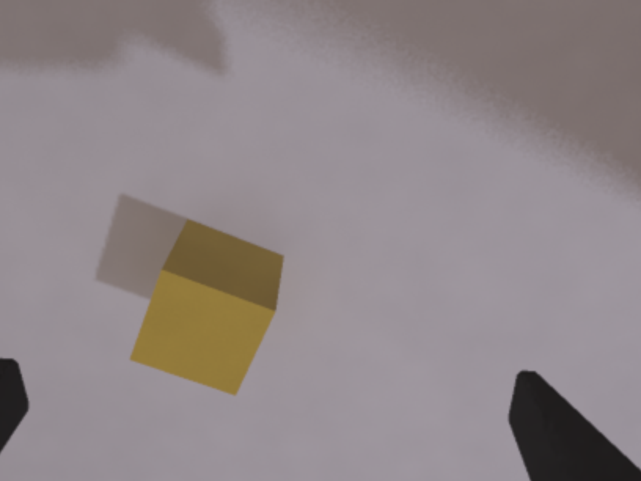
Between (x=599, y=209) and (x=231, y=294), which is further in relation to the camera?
(x=599, y=209)

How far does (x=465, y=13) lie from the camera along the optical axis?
0.18m

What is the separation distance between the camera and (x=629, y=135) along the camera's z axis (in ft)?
0.65

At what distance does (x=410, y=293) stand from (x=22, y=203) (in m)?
0.15

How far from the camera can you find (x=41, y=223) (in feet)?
0.71

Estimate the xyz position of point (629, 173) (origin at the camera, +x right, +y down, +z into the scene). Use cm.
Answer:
(10.6, -2.3, 20.3)

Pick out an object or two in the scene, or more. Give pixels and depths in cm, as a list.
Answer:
- block (209,308): 18.6 cm

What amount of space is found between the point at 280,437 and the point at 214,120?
142 mm

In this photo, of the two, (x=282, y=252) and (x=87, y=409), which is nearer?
(x=282, y=252)

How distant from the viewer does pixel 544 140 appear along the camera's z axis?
199 millimetres

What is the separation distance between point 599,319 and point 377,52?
13.4 centimetres

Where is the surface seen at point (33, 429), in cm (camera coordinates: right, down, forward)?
(-12.6, 8.3, 26.0)

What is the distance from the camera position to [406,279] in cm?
22.3

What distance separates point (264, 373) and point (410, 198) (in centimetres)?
9.5

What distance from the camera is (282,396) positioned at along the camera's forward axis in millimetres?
250

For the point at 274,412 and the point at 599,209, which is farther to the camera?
the point at 274,412

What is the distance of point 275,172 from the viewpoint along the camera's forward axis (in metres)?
0.20

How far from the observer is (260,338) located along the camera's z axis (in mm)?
191
